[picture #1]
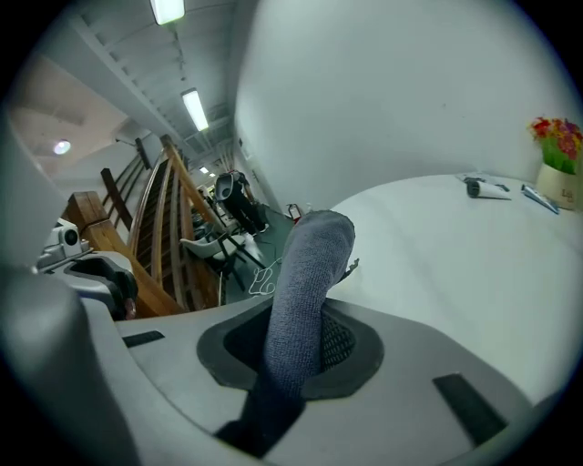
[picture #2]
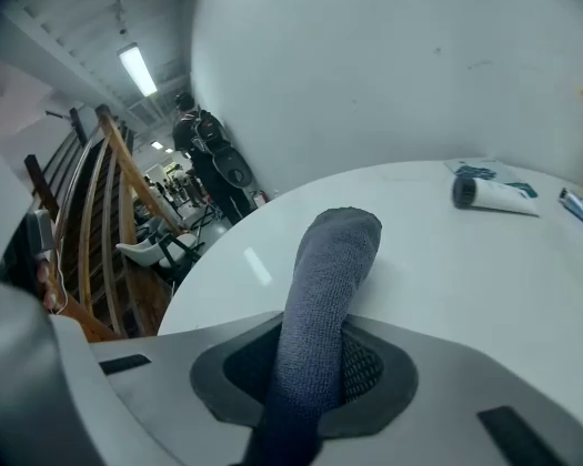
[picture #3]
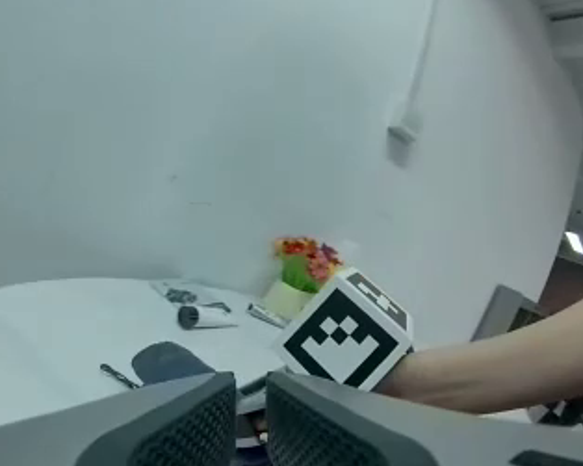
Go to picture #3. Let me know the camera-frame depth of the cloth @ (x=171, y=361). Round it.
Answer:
Around 24 centimeters
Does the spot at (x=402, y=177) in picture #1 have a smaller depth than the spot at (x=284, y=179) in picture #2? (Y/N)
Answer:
Y
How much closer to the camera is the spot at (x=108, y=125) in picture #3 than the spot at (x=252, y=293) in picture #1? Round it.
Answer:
88 centimeters
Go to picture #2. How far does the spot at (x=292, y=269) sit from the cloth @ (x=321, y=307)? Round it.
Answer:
Around 12 centimeters
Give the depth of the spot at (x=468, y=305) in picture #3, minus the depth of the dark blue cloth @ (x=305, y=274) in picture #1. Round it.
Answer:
110 centimeters
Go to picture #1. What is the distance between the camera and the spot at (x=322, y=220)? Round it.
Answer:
Around 11 centimeters
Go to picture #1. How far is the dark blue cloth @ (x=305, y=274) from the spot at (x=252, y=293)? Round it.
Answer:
Around 147 centimeters
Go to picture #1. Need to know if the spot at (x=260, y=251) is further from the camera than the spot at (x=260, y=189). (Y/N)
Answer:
N
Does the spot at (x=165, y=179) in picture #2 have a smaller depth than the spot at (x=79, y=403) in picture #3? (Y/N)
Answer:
N
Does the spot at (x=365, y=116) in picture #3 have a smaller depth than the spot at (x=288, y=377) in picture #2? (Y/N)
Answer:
N
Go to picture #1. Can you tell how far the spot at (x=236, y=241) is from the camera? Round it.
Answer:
Around 132 centimeters
